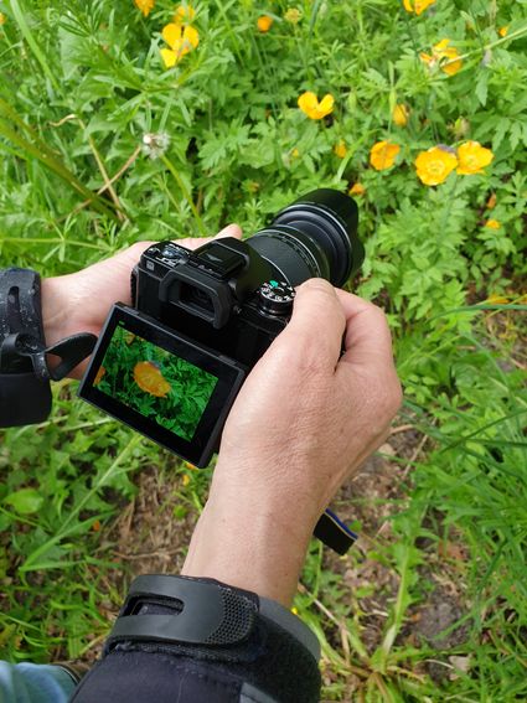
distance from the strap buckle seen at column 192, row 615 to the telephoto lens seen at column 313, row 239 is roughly 29.6 centimetres
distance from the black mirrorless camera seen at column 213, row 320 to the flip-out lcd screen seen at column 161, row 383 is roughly 4.9 centimetres
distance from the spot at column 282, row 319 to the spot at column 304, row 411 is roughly 6.0 centimetres
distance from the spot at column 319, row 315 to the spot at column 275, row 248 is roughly 10.8 centimetres
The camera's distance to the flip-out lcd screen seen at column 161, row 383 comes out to 54.8 centimetres.
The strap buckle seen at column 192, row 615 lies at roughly 45.6 centimetres from the camera.
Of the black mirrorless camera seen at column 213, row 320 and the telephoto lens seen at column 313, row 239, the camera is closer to the black mirrorless camera.
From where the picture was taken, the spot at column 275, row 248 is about 62.9 centimetres away.
